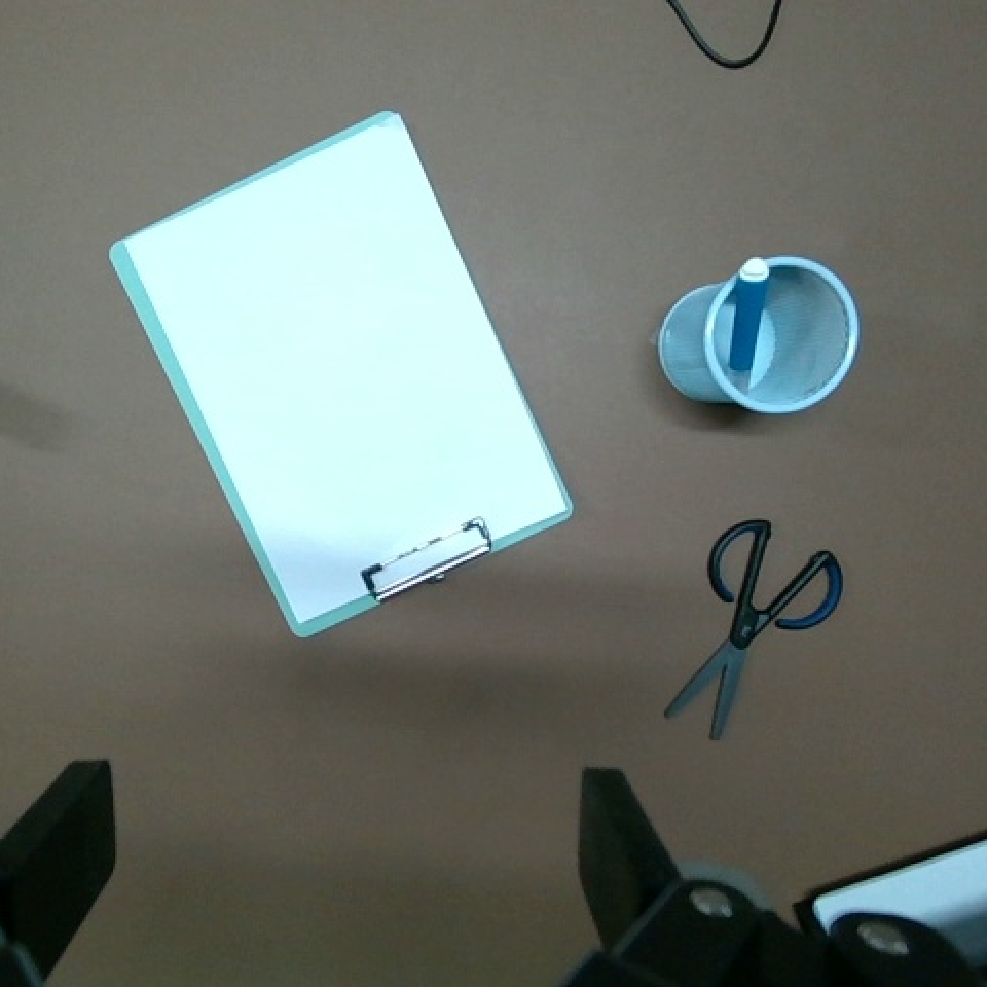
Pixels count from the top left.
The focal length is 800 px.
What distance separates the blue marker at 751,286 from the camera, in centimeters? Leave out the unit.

43.9

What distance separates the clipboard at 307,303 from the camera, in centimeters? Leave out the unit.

55.4

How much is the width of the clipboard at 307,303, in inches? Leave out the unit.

8.7

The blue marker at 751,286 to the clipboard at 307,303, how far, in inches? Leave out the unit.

11.2

